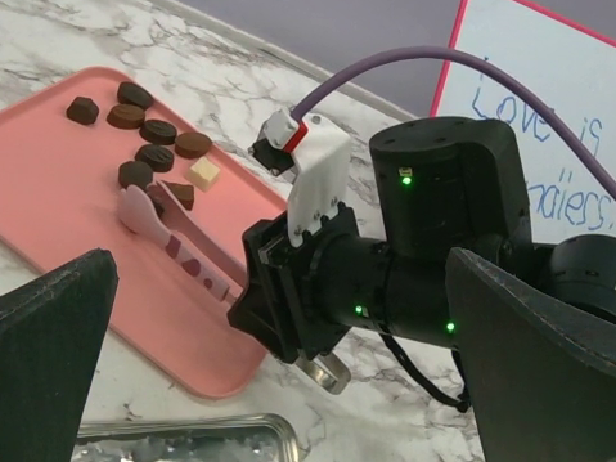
**how much left or right till im lined up with the pink tray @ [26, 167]
Measure in centimeters. Round it.**
Roughly 23cm left for the pink tray.

**how far is the chocolate @ [82, 110] away from the gripper tips
Measure in centimeters. Round it.**
Something like 43cm.

